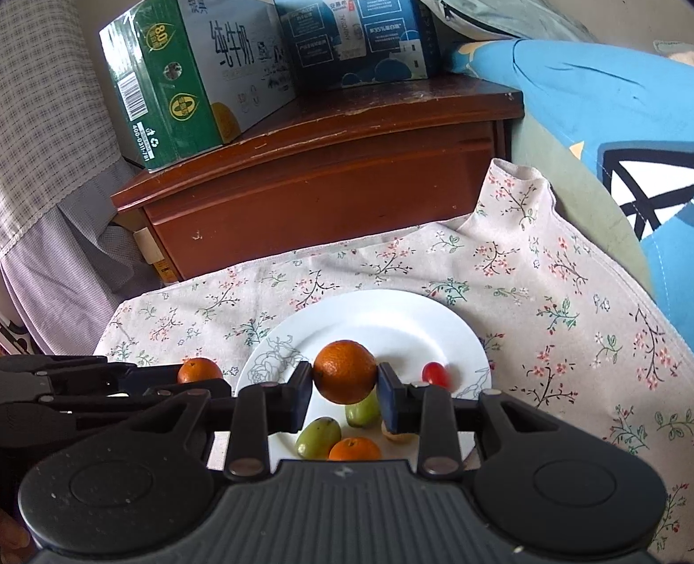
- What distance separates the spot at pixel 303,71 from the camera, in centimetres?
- Approximately 49.4 centimetres.
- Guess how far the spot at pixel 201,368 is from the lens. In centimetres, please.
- Approximately 18.2 centimetres.
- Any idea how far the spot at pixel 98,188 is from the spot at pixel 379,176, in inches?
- Approximately 21.4 inches.
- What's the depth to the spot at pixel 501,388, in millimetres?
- Approximately 225 millimetres.
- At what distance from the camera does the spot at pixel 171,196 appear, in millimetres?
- Approximately 350 millimetres.
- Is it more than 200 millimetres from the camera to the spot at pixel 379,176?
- Yes.
